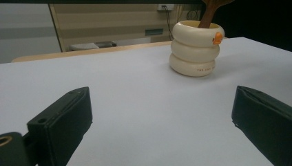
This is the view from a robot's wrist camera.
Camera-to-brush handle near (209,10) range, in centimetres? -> Roughly 28.6 centimetres.
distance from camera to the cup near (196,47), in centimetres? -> Close to 28.2 centimetres.
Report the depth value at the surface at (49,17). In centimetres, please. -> 112.7 centimetres.
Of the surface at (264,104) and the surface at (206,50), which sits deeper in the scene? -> The surface at (206,50).
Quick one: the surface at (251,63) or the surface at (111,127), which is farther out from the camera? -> The surface at (251,63), it's more distant.
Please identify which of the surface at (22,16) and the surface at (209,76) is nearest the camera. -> Pretty sure it's the surface at (209,76).
